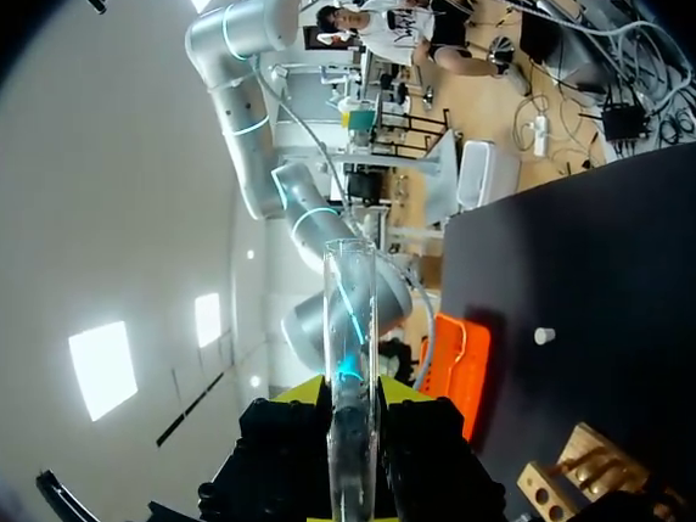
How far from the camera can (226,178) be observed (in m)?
3.37

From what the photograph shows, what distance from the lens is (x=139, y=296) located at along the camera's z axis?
62.54 inches

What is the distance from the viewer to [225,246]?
351.5 centimetres

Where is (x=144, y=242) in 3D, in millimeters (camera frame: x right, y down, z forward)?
(-1699, -193, 1667)

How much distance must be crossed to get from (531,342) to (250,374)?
15.224 feet

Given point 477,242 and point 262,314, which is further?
point 262,314

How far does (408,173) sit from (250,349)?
396.5 cm

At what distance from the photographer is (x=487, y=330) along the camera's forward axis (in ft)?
1.38

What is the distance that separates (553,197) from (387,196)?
4684 mm

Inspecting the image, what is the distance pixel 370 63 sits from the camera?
2325 millimetres

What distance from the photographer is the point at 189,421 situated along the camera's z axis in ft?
6.55

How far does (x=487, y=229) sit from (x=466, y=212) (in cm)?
9.9

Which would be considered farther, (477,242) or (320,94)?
(320,94)

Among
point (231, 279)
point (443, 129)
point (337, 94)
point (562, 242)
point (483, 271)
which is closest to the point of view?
point (562, 242)

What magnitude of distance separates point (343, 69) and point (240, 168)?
4847 mm

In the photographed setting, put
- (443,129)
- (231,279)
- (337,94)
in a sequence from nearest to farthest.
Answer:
1. (443,129)
2. (231,279)
3. (337,94)

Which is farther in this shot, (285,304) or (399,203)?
(285,304)

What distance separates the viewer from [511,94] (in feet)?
3.81

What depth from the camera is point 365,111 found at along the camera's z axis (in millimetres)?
2175

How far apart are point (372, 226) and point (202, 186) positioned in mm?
2190

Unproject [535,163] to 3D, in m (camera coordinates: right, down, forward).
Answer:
(1.026, -0.562, 1.074)

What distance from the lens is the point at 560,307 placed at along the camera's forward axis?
251mm

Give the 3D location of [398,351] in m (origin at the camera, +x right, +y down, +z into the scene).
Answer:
(0.464, 0.819, 2.233)
